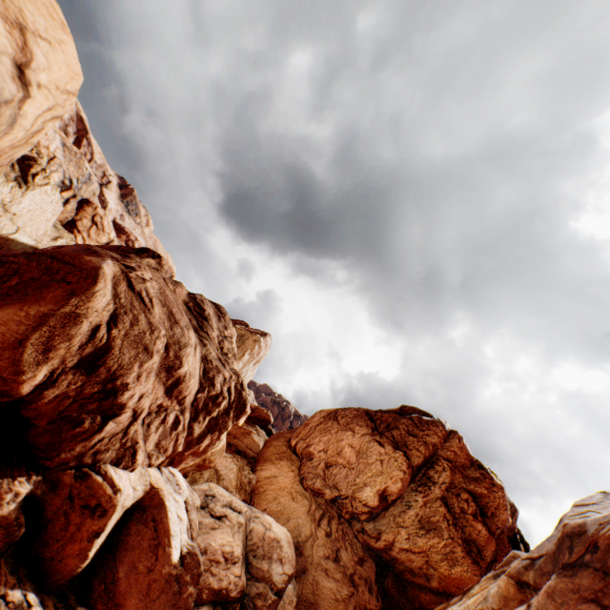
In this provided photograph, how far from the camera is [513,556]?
13.0m

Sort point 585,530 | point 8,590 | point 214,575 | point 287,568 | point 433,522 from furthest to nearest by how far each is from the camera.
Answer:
point 433,522, point 287,568, point 214,575, point 8,590, point 585,530

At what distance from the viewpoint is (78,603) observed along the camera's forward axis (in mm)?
10773

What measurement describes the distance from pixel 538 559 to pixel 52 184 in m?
31.1

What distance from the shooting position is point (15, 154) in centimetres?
348

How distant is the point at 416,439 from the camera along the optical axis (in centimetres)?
2977

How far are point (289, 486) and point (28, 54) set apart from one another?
36203 mm

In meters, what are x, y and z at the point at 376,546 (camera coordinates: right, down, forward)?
(6.39, 21.45, 27.08)

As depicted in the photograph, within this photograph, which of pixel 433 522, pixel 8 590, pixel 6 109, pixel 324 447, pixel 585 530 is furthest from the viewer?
pixel 324 447

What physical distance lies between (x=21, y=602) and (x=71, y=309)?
9072mm

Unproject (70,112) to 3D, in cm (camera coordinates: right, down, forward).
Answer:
(-6134, -5014, 7962)

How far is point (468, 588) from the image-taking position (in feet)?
41.7

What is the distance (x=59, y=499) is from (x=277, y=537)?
58.7ft

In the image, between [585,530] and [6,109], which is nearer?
[6,109]

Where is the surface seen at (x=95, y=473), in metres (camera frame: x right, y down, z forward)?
(-8.10, 6.51, 11.80)

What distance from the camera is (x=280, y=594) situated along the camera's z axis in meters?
22.2

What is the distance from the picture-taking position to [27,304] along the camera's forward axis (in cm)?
1063

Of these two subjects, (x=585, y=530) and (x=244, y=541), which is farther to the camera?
(x=244, y=541)

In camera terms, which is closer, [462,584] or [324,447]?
[462,584]

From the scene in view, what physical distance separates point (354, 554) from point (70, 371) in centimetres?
3149

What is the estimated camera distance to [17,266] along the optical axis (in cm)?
1201

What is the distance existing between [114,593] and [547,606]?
13632mm

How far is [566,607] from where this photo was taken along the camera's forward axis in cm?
645
